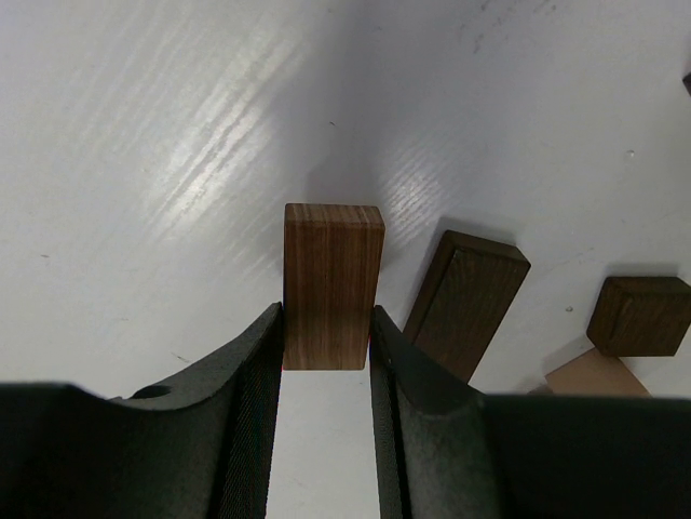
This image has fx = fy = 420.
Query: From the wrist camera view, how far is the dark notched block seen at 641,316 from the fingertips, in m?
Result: approximately 0.117 m
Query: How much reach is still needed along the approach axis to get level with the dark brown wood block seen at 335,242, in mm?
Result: approximately 6 mm
